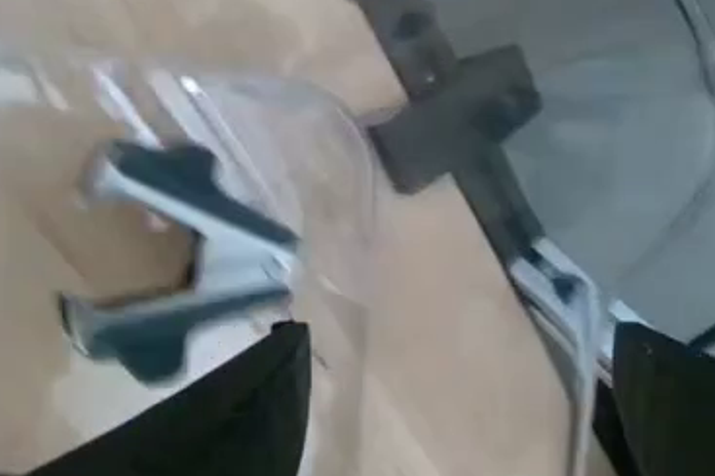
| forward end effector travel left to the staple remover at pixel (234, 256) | 2.2 in. |
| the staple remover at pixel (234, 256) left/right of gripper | Left. |
